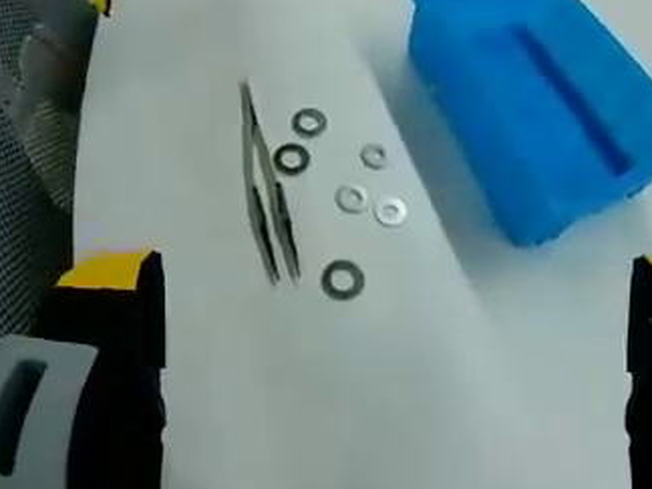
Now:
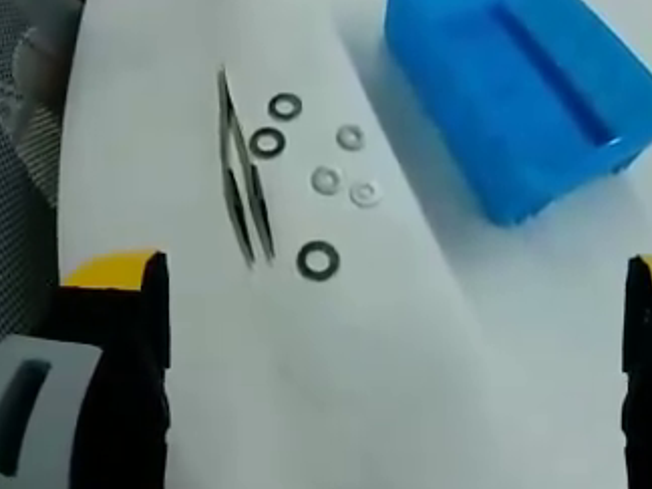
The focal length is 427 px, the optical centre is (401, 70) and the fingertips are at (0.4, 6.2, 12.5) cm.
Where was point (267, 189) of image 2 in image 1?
[292, 207]
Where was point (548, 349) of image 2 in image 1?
[561, 366]
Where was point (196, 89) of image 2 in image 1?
[218, 101]
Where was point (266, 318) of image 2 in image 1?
[289, 335]
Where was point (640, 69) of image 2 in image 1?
out of view
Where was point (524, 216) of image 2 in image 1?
[544, 238]
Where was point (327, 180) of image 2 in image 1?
[351, 198]
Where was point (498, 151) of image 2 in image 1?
[520, 174]
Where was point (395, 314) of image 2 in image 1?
[416, 332]
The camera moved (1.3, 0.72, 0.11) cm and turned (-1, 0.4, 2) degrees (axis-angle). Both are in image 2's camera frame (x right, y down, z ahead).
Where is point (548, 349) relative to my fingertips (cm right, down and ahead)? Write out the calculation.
In image 1: (561, 366)
Lens distortion: too large to triangulate
Depth ≈ 15.8 cm
Right of the camera ≈ 6.8 cm
Down from the camera ≈ 12.9 cm
From the fingertips = (right, down, depth) - fingertips = (6.8, 12.9, 15.8) - (0.4, 6.2, 12.5) = (6.4, 6.7, 3.3) cm
Between the fingers? no
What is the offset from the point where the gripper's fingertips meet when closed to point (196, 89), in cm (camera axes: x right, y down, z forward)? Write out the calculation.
In image 1: (218, 101)
Lens distortion: too large to triangulate
Depth ≈ 23.4 cm
Right of the camera ≈ -12.3 cm
Down from the camera ≈ 1.2 cm
From the fingertips = (right, down, depth) - fingertips = (-12.3, 1.2, 23.4) - (0.4, 6.2, 12.5) = (-12.7, -5.0, 10.9) cm
Between the fingers? no
